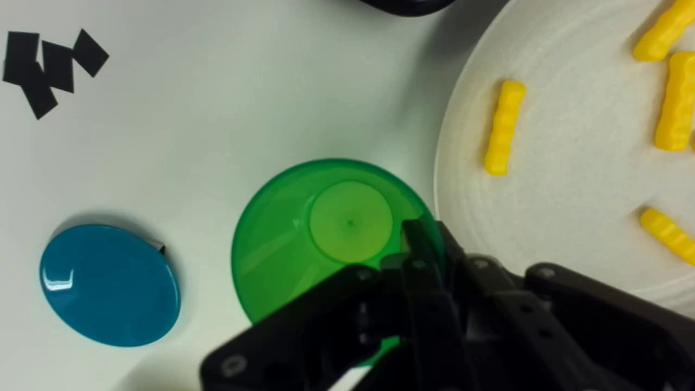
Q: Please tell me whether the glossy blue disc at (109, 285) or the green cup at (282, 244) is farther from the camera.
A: the glossy blue disc
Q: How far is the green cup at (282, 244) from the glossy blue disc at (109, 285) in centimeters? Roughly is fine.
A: 17 centimetres
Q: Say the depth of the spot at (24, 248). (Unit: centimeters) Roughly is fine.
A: 28 centimetres
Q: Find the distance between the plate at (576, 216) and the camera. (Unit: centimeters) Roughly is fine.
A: 25 centimetres
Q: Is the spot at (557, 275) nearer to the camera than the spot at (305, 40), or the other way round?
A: the spot at (557, 275)
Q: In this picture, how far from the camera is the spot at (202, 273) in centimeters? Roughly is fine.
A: 28 centimetres
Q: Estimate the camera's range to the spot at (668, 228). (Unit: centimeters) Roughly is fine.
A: 24 centimetres
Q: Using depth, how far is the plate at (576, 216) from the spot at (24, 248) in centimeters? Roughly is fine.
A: 37 centimetres
